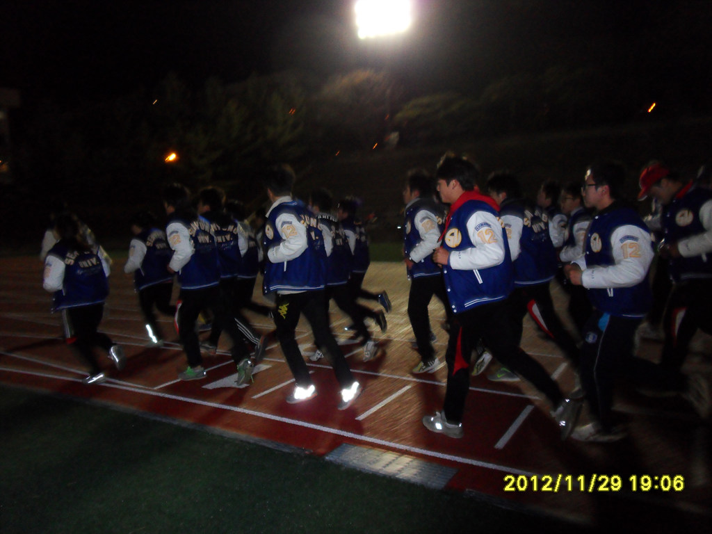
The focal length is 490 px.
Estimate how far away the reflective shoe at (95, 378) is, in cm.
445.0
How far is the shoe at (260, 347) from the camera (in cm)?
445.0
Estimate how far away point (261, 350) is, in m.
4.400
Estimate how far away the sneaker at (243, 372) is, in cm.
427.0
